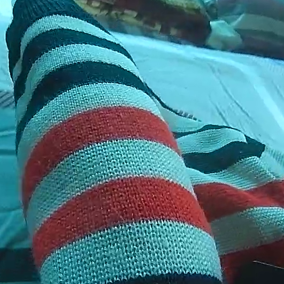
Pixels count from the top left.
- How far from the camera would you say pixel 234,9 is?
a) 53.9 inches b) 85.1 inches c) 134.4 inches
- a
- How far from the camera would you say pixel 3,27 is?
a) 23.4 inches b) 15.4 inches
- b
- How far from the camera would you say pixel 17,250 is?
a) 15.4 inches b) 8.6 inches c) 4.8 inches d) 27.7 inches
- b
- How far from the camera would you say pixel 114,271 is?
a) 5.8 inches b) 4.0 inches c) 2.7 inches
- b
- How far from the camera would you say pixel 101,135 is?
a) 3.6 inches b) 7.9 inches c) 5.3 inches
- c
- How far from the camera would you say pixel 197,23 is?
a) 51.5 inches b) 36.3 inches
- a
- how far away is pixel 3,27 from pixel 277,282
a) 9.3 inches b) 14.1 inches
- b
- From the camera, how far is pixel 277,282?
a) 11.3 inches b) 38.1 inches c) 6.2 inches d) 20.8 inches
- c
